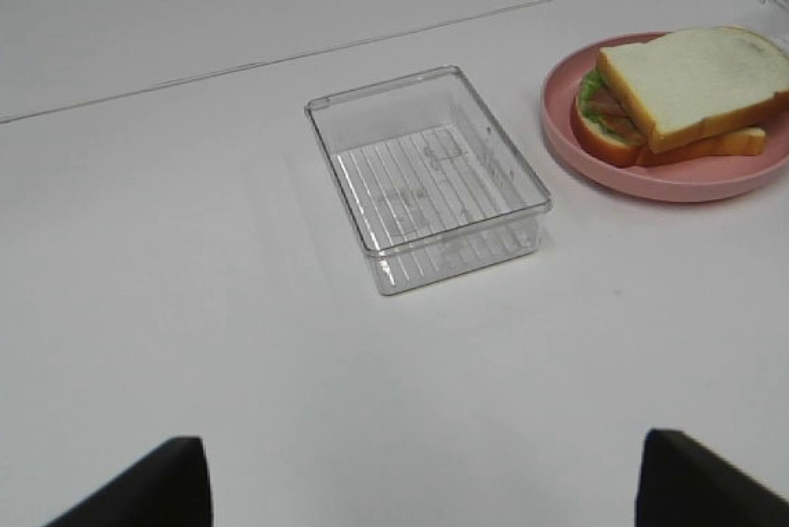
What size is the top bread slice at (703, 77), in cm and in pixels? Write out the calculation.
Real span ~ 13.8 cm
Edge pixels: (620, 103), (783, 53)
Span in the image = sqrt((783 - 620)**2 + (103 - 53)**2) = 170 px
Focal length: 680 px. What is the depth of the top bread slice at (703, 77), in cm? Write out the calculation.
Depth = focal length * real span / span in the image = 680 * 13.8 / 170 = 55.2 cm
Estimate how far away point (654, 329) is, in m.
0.443
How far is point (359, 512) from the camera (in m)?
0.373
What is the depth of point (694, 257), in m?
0.482
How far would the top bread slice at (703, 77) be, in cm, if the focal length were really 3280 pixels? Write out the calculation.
Depth = focal length * real span / span in the image = 3280 * 13.8 / 170 = 266.3 cm
